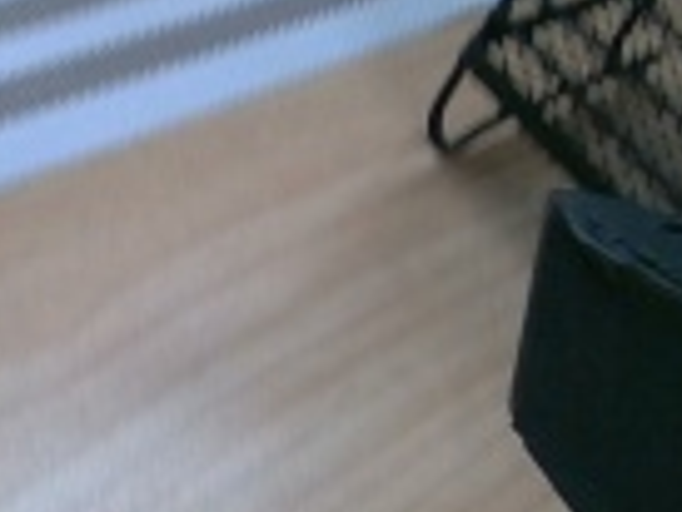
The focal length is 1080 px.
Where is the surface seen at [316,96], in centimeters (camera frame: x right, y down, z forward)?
(-0.6, -3.6, 25.1)

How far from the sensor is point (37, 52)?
0.753ft

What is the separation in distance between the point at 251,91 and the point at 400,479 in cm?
9.3

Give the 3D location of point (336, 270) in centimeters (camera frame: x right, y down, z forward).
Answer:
(-0.2, 0.3, 22.3)

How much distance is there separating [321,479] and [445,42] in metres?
0.126

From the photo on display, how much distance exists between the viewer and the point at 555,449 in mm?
108

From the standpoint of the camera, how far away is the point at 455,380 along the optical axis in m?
0.218

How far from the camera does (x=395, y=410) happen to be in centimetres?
20.9

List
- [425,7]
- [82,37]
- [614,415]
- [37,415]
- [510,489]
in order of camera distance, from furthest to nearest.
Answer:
[425,7]
[82,37]
[510,489]
[37,415]
[614,415]

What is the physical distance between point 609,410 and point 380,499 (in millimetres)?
102

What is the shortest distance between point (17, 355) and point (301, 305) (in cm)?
5.7

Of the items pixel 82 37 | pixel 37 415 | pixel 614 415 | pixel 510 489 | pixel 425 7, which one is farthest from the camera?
pixel 425 7

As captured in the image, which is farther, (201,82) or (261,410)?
(201,82)

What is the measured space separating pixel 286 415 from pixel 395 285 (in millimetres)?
41

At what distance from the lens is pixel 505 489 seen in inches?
8.19

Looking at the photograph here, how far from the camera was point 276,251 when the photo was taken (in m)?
0.221

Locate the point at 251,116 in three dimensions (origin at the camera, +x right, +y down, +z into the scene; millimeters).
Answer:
(-20, -31, 240)

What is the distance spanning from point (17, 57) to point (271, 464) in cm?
10.4

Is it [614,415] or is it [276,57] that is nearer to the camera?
[614,415]

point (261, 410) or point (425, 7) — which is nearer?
point (261, 410)

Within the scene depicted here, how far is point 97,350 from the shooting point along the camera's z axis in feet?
0.632

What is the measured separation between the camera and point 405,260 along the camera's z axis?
0.232m

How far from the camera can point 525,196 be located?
255 mm
